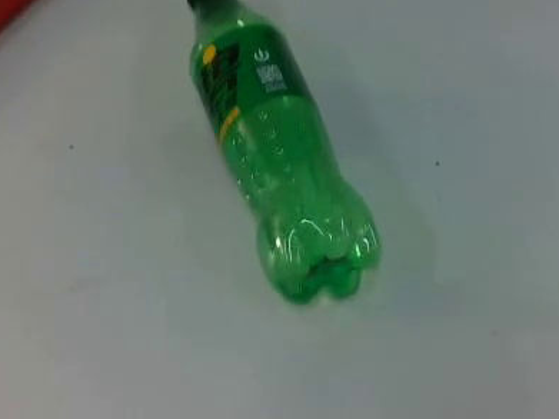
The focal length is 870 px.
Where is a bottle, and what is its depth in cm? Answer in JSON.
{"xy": [316, 239], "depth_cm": 42.1}
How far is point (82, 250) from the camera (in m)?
0.480
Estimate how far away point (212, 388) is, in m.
0.431
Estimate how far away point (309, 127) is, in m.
0.444
